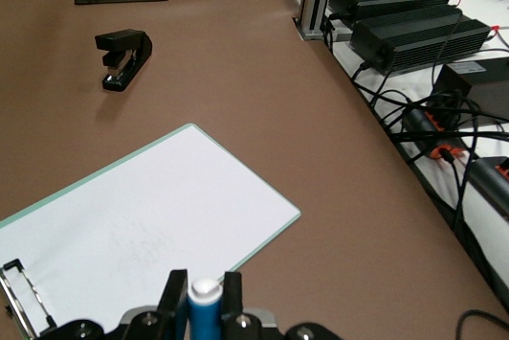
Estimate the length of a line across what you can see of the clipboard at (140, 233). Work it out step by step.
Physical size ≈ 30.6 cm
Edge pixels: (10, 302), (255, 174)
Apparent size = √((255 − 10)² + (302 − 174)²) = 276 px
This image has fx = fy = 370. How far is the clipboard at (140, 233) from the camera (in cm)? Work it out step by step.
Depth = focal length × physical size ÷ apparent size = 370 × 30.6 ÷ 276 = 41.0 cm
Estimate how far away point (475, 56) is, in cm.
75.2
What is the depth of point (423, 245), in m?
0.431
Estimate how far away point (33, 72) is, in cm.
63.9
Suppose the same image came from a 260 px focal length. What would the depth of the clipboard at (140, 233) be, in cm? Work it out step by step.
Depth = focal length × physical size ÷ apparent size = 260 × 30.6 ÷ 276 = 28.8 cm
